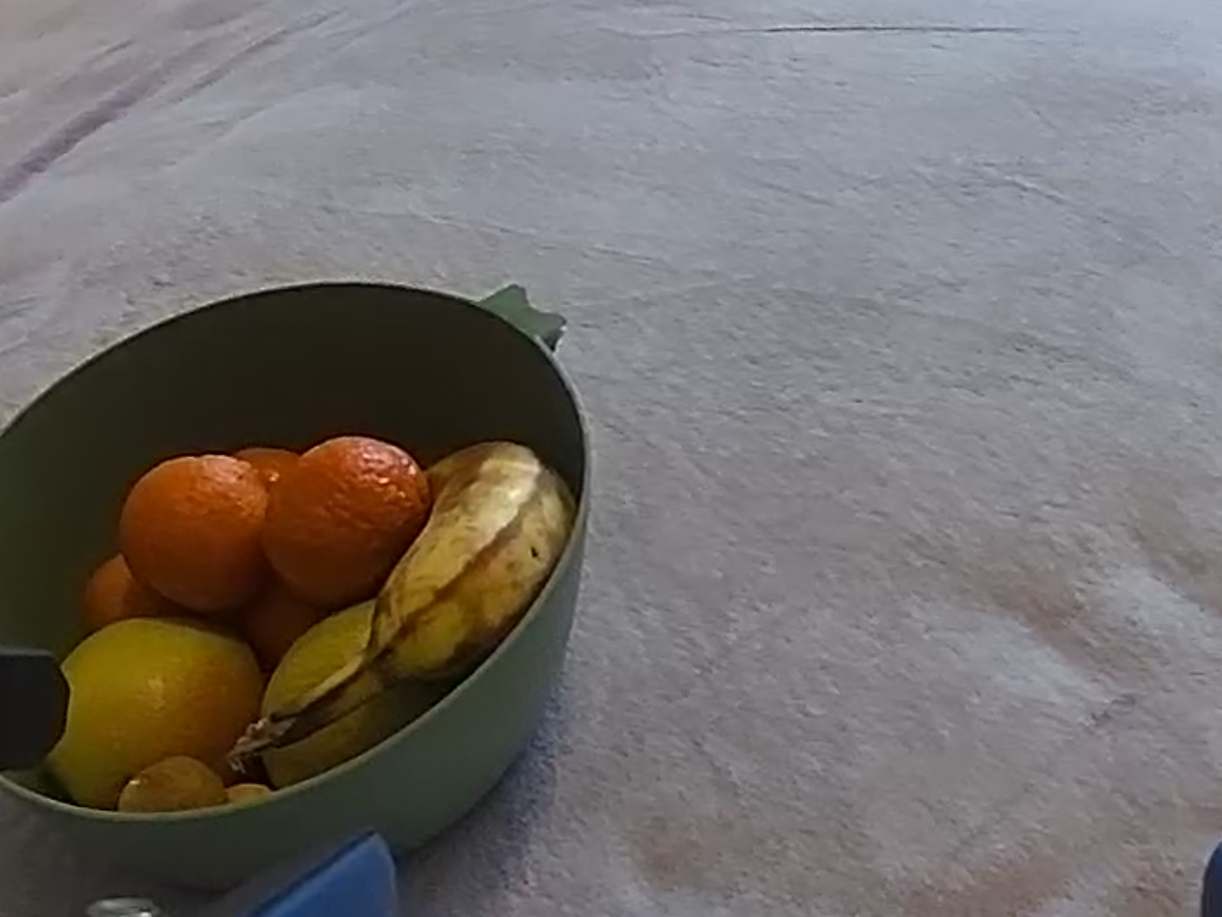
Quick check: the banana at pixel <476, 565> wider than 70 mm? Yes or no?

no

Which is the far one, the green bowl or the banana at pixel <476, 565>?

the green bowl

